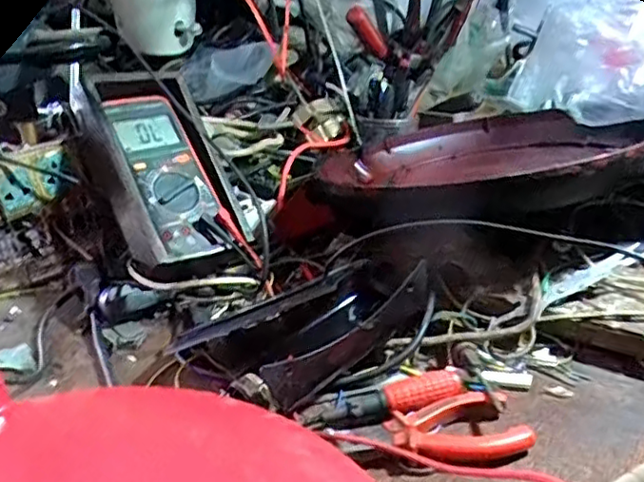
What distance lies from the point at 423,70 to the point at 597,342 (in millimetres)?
618

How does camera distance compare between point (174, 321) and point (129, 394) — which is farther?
point (174, 321)

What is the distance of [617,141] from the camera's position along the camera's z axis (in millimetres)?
628

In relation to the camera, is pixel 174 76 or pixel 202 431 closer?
pixel 202 431

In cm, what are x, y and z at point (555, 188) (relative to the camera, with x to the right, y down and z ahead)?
(17.5, -3.9, 47.1)

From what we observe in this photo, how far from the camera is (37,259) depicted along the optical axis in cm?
70.4

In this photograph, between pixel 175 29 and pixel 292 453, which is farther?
pixel 175 29

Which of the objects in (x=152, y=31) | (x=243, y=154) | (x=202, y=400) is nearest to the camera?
(x=202, y=400)

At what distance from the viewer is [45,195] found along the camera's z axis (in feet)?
1.984

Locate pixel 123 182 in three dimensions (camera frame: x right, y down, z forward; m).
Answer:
(-0.183, -0.054, 0.580)

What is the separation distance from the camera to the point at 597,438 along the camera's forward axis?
0.404 metres

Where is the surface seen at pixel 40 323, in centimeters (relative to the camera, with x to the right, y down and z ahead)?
(-25.7, 7.5, 57.3)

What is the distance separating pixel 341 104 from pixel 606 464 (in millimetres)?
605

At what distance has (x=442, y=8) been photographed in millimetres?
1035

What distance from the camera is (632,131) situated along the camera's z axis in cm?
61.7

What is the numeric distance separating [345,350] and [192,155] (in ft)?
0.877

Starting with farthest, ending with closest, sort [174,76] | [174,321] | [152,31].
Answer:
1. [152,31]
2. [174,76]
3. [174,321]

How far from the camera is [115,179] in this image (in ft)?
1.930

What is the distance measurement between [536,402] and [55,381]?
0.363 m

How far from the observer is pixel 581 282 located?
1.619ft

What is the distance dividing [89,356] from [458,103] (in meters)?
0.545

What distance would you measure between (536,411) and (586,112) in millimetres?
376

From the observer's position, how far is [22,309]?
0.605 meters
